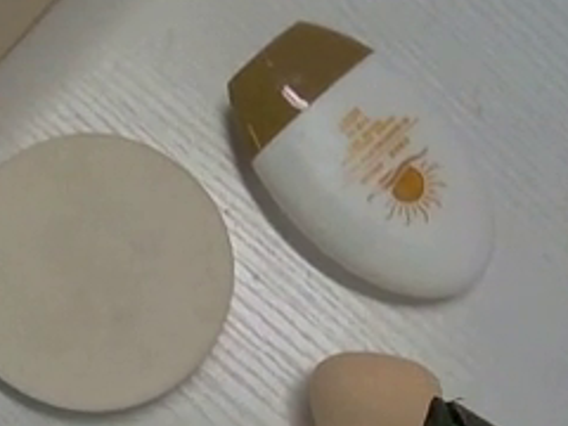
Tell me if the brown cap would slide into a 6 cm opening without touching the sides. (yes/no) Yes.
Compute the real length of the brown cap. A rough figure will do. About 4 cm.
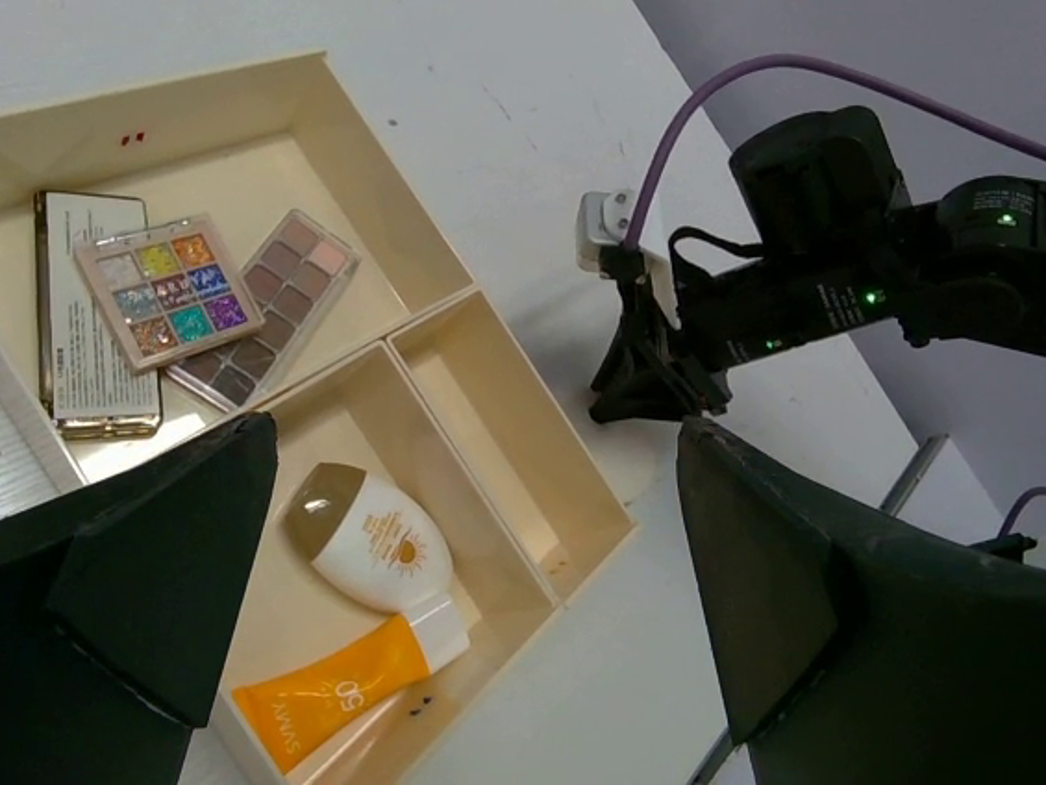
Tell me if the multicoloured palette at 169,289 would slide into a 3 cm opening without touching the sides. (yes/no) No.
